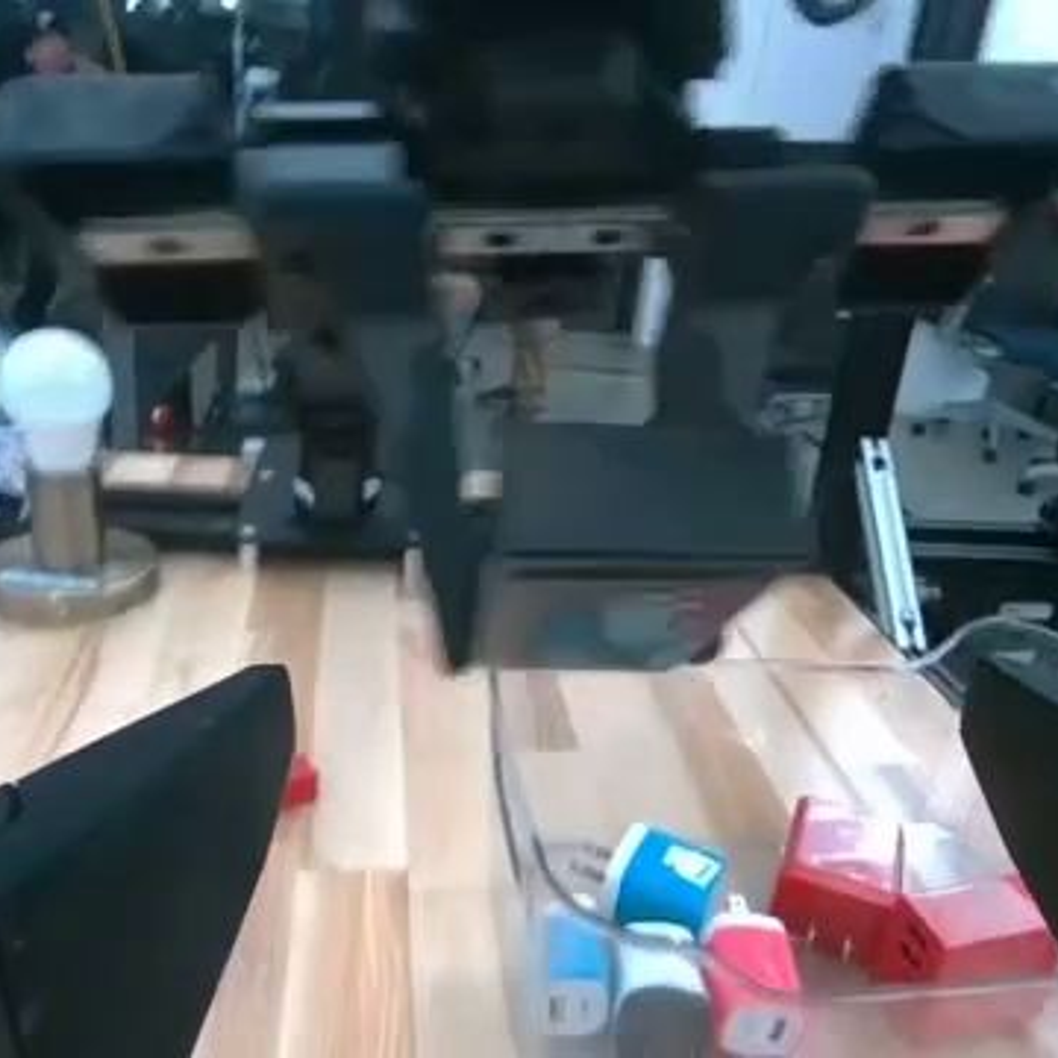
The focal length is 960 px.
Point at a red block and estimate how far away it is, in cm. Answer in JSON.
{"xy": [839, 871], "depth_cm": 36.8}
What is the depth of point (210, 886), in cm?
8.6
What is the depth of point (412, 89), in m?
0.162
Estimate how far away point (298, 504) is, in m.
0.661
